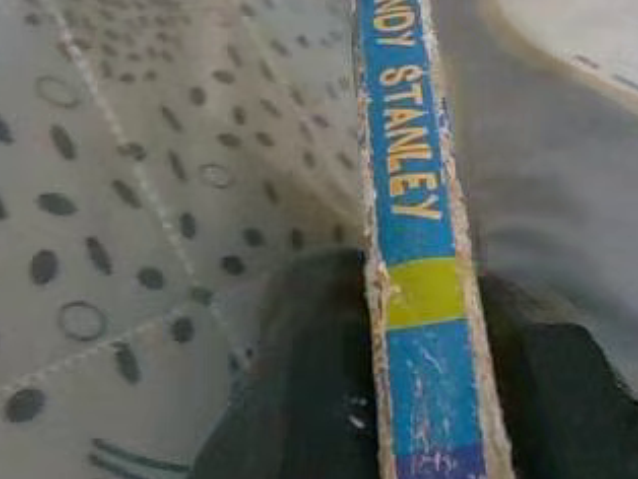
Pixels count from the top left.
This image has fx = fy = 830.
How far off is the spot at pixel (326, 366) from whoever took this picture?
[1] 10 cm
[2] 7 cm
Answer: [2] 7 cm
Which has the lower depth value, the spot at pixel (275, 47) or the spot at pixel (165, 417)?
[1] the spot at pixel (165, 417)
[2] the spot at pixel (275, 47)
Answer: [1] the spot at pixel (165, 417)
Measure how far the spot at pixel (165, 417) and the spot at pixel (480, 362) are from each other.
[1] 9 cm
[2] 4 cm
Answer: [1] 9 cm
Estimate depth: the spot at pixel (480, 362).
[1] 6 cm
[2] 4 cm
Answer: [1] 6 cm
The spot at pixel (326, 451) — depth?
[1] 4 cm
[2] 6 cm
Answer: [2] 6 cm
